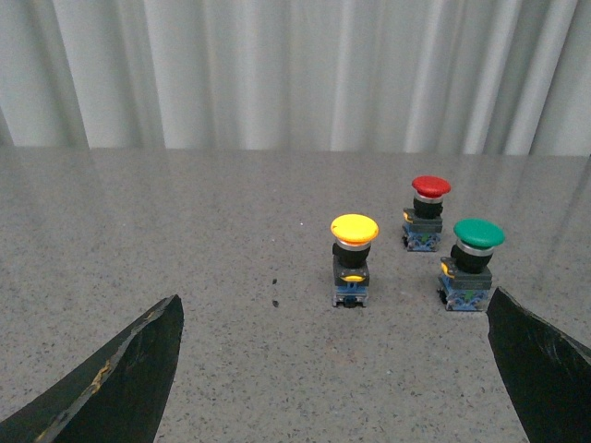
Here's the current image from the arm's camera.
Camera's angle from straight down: 61 deg
